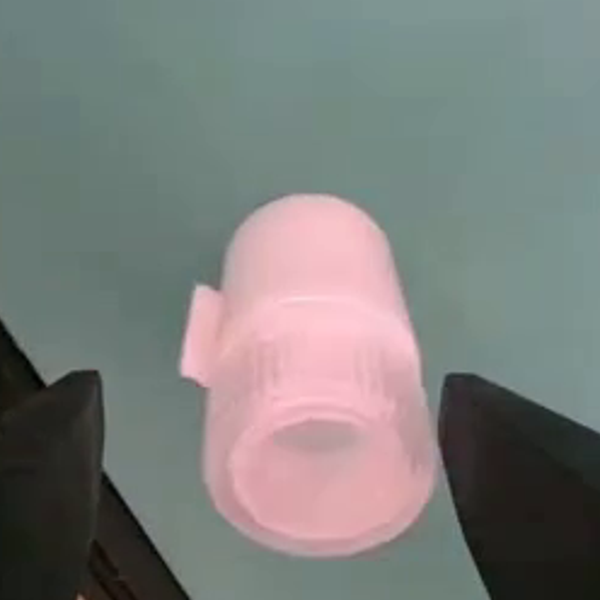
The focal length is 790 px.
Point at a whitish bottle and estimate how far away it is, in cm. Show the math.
Pixel: (315, 376)
Edges: (207, 399), (420, 354)
Size in the image = √((420 - 207)² + (399 - 354)²) = 218 px
True size ≈ 3.1 cm
Depth = focal length · true size / size in the image = 790 · 3.1 / 218 = 11.2 cm
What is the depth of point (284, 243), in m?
0.133
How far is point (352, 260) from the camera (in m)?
0.128
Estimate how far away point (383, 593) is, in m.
0.222
